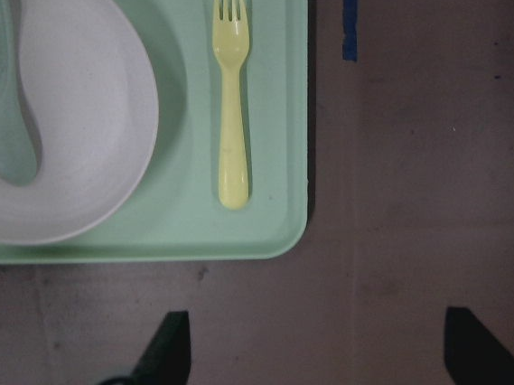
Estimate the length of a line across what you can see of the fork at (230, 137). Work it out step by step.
Actual span ~ 14.4 cm
Edges: (230, 7), (230, 208)
Apparent span = 208 - 7 = 201 px
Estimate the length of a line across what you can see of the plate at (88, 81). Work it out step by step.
Actual span ~ 9.5 cm
Edges: (24, 98), (156, 98)
Apparent span = 156 - 24 = 132 px
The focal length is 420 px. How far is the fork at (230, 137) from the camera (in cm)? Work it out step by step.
Depth = focal length * actual span / apparent span = 420 * 14.4 / 201 = 30.1 cm
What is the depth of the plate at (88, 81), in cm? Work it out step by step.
Depth = focal length * actual span / apparent span = 420 * 9.5 / 132 = 30.2 cm
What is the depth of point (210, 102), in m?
0.304
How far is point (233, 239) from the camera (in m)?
0.328
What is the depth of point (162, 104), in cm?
30.4
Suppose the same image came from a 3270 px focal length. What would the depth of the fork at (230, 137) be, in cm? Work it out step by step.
Depth = focal length * actual span / apparent span = 3270 * 14.4 / 201 = 234.3 cm
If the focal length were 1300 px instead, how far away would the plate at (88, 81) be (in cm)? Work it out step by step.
Depth = focal length * actual span / apparent span = 1300 * 9.5 / 132 = 93.6 cm
